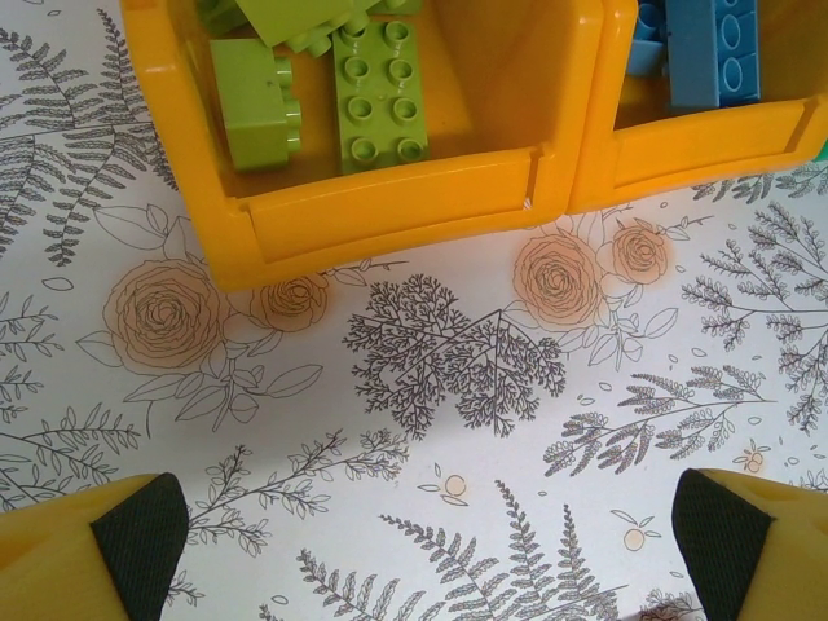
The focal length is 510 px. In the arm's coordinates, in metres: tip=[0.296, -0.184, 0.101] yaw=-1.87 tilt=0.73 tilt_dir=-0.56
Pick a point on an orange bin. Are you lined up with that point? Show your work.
Orange bin: at (507, 67)
Where the gripper would land if it went straight down: (370, 470)
Offset right in the picture ≈ 0.039 m
Offset up in the picture ≈ 0.134 m
Picture right, in the arm's axes = (cos(yaw), sin(yaw)) = (cos(-1.87), sin(-1.87)) = (-0.295, -0.956)
Picture up, in the arm's axes = (-sin(yaw), cos(yaw)) = (0.956, -0.295)
Move = offset right · picture right + offset up · picture up = 0.039 · (-0.295, -0.956) + 0.134 · (0.956, -0.295) = (0.117, -0.077) m
Target = tip + move = (0.296, -0.184) + (0.117, -0.077) = (0.413, -0.261) m
Distance to move = √(0.117² + (-0.077)²) = 0.140 m
Lined up (within 0.02 m)? 0.140 ≥ 0.02, so no
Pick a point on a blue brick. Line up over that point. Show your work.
Blue brick: at (712, 32)
Where the gripper would land if it went straight down: (370, 470)
Offset right in the picture ≈ 0.117 m
Offset up in the picture ≈ 0.154 m
Picture right, in the arm's axes = (cos(yaw), sin(yaw)) = (cos(-1.87), sin(-1.87)) = (-0.295, -0.956)
Picture up, in the arm's axes = (-sin(yaw), cos(yaw)) = (0.956, -0.295)
Move = offset right · picture right + offset up · picture up = 0.117 · (-0.295, -0.956) + 0.154 · (0.956, -0.295) = (0.113, -0.157) m
Target = tip + move = (0.296, -0.184) + (0.113, -0.157) = (0.409, -0.341) m
Distance to move = √(0.113² + (-0.157)²) = 0.193 m
Already lined up (within 0.02 m)? 0.193 ≥ 0.02, so no
